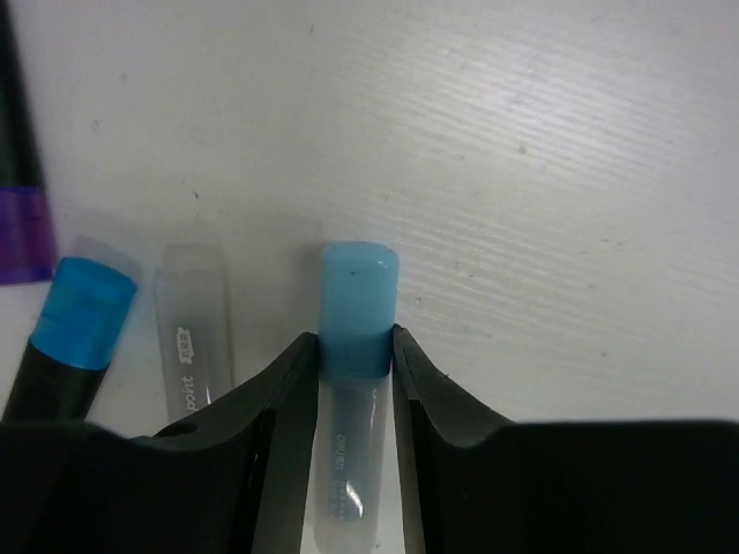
nearer of the blue-capped marker at [69, 324] and the surface at [305, 338]: the surface at [305, 338]
nearer of the light-blue marker at [359, 300] and the surface at [635, 179]: the light-blue marker at [359, 300]
range the light-blue marker at [359, 300] to the blue-capped marker at [69, 324]: 3.9 inches
